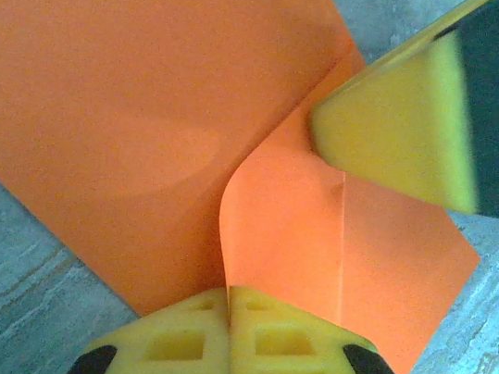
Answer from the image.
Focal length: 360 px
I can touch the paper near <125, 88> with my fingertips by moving 0.9 inches to the left, 2.1 inches up and 0.5 inches forward.
